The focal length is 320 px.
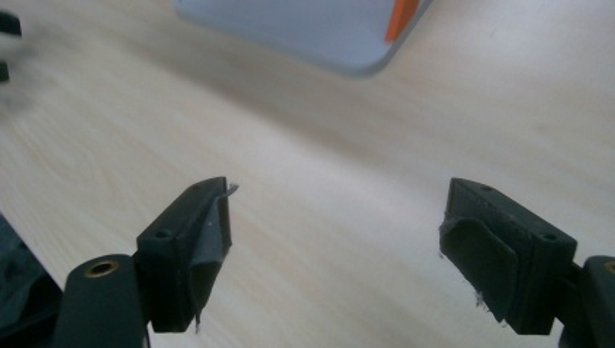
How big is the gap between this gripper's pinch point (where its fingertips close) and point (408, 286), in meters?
0.09

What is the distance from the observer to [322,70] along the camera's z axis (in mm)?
248

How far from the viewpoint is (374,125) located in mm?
216

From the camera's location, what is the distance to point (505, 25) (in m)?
0.23

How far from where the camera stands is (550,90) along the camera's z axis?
197mm

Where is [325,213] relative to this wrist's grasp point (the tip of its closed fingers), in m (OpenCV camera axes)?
(0.003, 0.016, 0.084)

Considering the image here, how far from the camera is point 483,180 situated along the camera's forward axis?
0.18m

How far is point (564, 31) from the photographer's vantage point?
8.41 inches

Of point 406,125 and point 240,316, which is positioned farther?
point 406,125

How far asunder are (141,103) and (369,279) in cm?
24.7

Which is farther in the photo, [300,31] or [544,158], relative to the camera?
[300,31]

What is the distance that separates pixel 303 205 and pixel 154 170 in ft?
0.41

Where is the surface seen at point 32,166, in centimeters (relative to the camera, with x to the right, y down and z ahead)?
(-24.6, -0.8, 28.1)

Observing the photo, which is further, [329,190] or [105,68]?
[105,68]

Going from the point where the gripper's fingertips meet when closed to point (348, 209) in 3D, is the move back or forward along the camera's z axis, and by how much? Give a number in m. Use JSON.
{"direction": "forward", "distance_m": 0.082}

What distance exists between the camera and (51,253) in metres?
0.23

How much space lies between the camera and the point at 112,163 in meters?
0.26

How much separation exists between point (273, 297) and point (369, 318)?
5.5 centimetres

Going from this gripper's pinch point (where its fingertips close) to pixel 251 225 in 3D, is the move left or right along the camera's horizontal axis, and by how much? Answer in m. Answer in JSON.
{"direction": "left", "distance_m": 0.044}

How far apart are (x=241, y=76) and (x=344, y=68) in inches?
3.49

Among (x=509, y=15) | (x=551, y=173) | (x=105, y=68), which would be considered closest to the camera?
(x=551, y=173)

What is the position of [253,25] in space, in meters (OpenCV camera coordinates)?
(-0.049, -0.137, 0.287)

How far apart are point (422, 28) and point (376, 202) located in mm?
148

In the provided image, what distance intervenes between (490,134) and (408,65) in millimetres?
77

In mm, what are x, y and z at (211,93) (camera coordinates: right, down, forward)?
(-81, -69, 267)

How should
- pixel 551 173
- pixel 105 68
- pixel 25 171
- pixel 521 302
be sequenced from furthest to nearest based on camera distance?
pixel 105 68 → pixel 25 171 → pixel 551 173 → pixel 521 302

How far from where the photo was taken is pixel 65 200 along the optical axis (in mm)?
252
